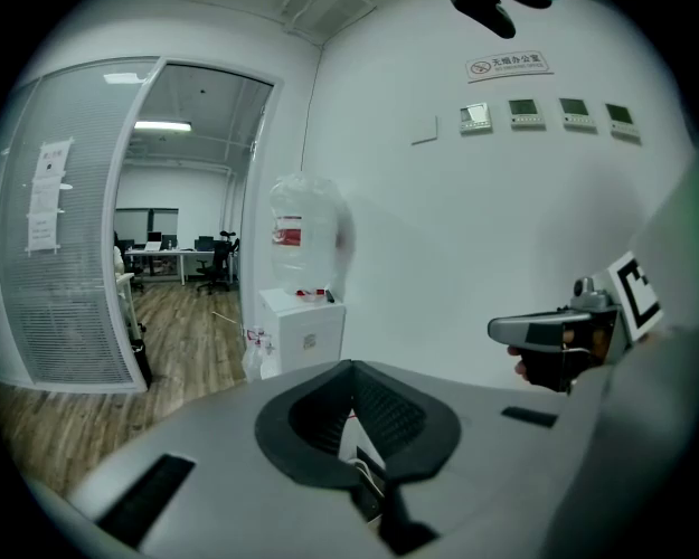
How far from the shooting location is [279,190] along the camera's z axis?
0.50 metres

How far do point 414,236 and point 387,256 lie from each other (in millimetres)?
109

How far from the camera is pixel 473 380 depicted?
340 millimetres

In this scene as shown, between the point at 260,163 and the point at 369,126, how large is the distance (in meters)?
0.80

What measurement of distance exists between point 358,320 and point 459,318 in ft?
1.20

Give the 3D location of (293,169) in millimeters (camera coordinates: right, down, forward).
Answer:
(-370, -732, 978)

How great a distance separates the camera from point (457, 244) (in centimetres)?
37.3

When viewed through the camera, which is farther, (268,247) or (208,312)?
(208,312)

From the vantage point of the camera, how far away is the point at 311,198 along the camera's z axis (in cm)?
50.2

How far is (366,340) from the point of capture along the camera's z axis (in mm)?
619

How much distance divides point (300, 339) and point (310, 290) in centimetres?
18.0

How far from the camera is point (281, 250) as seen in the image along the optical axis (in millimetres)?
560

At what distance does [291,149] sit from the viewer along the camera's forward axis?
0.95m

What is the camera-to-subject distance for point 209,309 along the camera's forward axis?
217.0 centimetres

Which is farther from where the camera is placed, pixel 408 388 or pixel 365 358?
pixel 365 358

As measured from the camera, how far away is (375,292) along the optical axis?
579mm

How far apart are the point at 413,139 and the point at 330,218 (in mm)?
384

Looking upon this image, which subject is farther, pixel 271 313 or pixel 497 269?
pixel 271 313

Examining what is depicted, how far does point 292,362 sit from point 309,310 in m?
0.21

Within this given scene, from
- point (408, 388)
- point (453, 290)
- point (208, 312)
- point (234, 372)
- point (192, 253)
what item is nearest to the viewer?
point (408, 388)

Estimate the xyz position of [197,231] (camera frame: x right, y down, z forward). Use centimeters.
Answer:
(-355.4, -111.1, 309.7)

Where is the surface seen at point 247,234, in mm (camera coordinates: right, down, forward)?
(-675, -301, 1007)

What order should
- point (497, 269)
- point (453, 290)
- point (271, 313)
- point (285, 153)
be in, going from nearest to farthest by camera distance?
point (497, 269) < point (453, 290) < point (271, 313) < point (285, 153)
